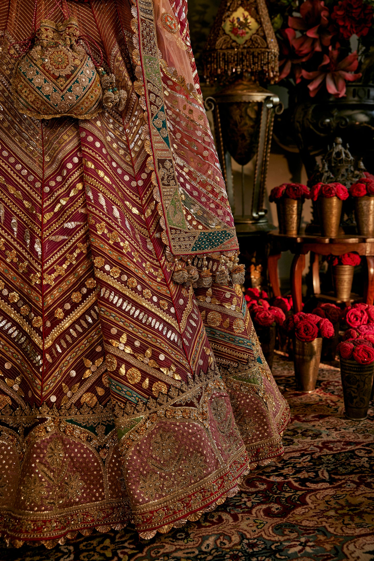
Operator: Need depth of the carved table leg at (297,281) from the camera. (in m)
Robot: Its depth is about 2.71 m.
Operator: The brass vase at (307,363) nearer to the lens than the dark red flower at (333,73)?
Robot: yep
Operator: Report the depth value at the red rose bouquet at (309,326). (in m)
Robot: Estimated at 2.35 m.
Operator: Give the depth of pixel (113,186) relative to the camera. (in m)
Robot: 1.80 m from the camera.
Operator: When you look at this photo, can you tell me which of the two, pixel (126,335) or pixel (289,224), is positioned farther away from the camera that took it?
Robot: I'd go with pixel (289,224).
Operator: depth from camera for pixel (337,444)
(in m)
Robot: I'd estimate 2.08 m.
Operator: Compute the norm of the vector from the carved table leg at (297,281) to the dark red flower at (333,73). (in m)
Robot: Somewhere around 0.76 m.
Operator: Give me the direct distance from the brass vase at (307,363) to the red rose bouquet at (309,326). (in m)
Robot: Roughly 0.11 m in a straight line.
